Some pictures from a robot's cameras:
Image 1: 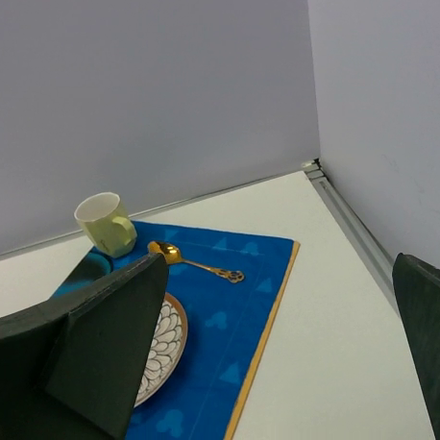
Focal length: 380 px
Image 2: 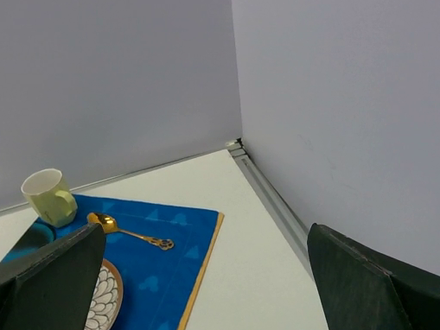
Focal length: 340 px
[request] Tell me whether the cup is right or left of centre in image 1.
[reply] left
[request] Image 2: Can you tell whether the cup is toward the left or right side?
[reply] left
